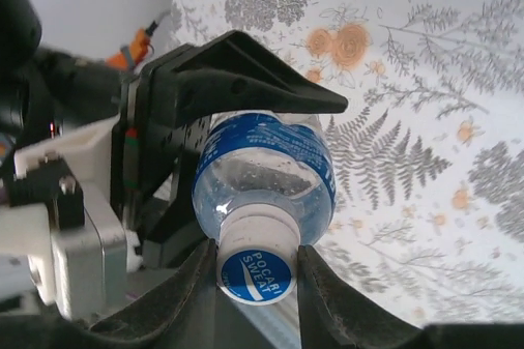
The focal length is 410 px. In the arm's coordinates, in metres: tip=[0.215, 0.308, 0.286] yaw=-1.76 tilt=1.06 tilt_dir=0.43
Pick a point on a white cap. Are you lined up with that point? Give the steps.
White cap: pixel (260, 235)
Spot straight below the gripper: (308, 240)
Error right in the image: about 0.011 m (measured parallel to the ground, though from here the point appears left of the landing spot)
Error up in the image: about 0.008 m
Image right, in the arm's axes = (cos(yaw), sin(yaw)) = (cos(-1.76), sin(-1.76)) = (-0.188, -0.982)
Image up, in the arm's axes = (-sin(yaw), cos(yaw)) = (0.982, -0.188)
Move = error right * image right + error up * image up = 0.011 * (-0.188, -0.982) + 0.008 * (0.982, -0.188) = (0.006, -0.012) m
New position = tip + move = (0.215, 0.308) + (0.006, -0.012) = (0.221, 0.296) m
Distance to move = sqrt(0.006^2 + (-0.012)^2) = 0.013 m
Lined up (within 0.02 m)? 0.013 < 0.02, so yes
